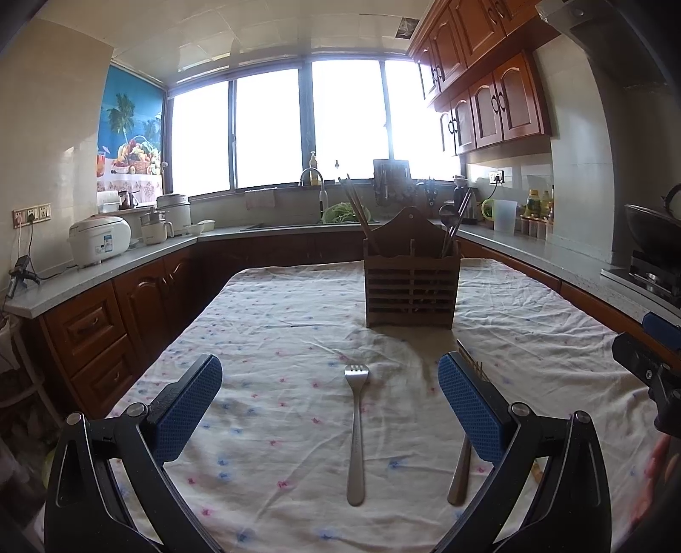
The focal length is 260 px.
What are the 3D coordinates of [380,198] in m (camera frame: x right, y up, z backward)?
(0.358, 0.541, -1.688)

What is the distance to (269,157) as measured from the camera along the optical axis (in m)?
1.99

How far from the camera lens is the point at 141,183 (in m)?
1.64

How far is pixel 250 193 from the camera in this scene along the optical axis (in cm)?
186.8

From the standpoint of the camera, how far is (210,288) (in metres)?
1.51

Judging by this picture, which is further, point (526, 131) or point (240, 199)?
point (240, 199)

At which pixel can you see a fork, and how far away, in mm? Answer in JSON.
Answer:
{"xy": [356, 433], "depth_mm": 209}

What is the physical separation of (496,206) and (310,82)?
1.79 metres

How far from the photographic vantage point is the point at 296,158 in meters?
1.98

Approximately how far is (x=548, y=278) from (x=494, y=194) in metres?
1.29

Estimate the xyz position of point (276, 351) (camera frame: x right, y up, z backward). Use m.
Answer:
(-0.070, -0.100, -0.350)

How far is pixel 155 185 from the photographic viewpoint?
184.6cm

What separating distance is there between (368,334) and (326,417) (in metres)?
0.17

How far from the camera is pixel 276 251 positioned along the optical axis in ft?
4.71

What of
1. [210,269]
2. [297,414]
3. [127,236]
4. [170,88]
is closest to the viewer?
[297,414]

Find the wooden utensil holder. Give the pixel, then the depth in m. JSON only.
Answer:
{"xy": [410, 294], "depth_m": 0.382}

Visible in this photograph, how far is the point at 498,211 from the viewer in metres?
1.00

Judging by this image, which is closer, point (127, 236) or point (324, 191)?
point (127, 236)

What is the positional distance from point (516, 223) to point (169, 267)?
1804 mm

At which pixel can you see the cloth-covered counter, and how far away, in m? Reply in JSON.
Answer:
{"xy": [264, 323], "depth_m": 0.437}
